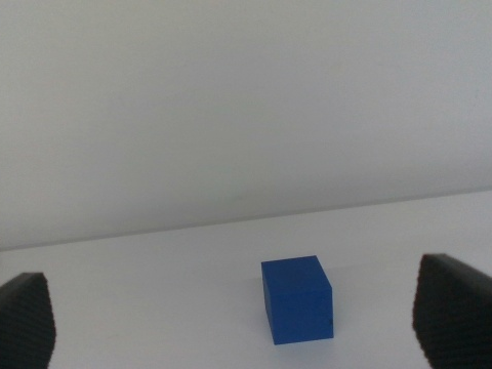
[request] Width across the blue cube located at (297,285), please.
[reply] ~53 mm
